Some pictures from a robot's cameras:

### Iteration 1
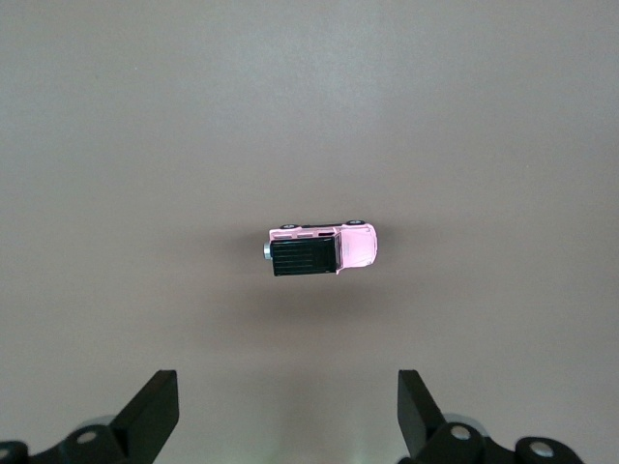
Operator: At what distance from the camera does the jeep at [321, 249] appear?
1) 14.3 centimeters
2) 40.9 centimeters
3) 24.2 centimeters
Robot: 2) 40.9 centimeters

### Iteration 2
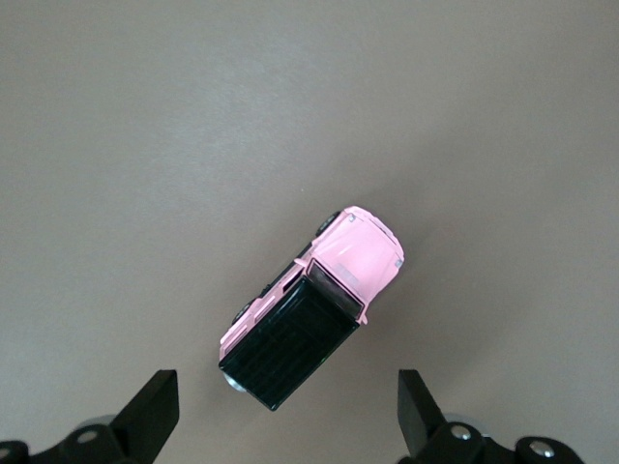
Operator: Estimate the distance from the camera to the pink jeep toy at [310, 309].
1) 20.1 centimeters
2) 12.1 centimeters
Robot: 1) 20.1 centimeters
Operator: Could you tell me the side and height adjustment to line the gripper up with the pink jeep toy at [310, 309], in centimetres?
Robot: 0.9 centimeters right / 2.0 centimeters up

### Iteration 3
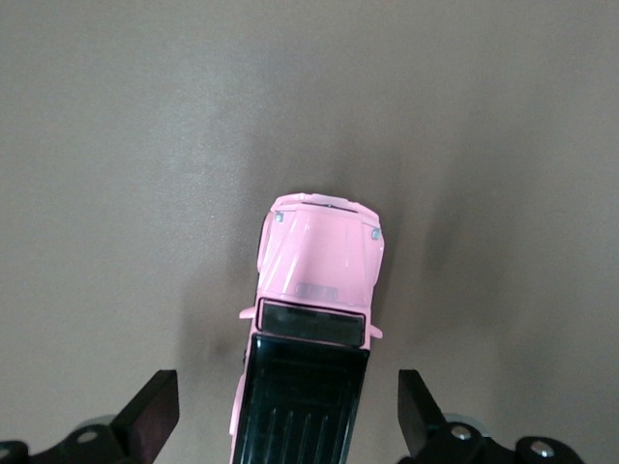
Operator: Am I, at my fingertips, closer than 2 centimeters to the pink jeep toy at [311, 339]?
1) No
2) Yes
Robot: 1) No
